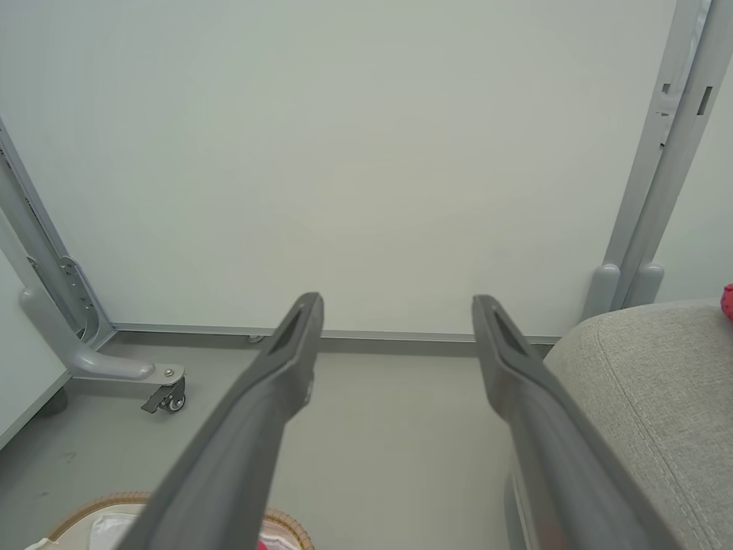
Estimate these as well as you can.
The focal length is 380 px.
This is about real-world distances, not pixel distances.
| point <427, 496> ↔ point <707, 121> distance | 64.3 cm. |
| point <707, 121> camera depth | 46.0 cm. |
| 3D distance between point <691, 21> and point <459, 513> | 69.5 cm. |
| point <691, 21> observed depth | 41.2 cm. |
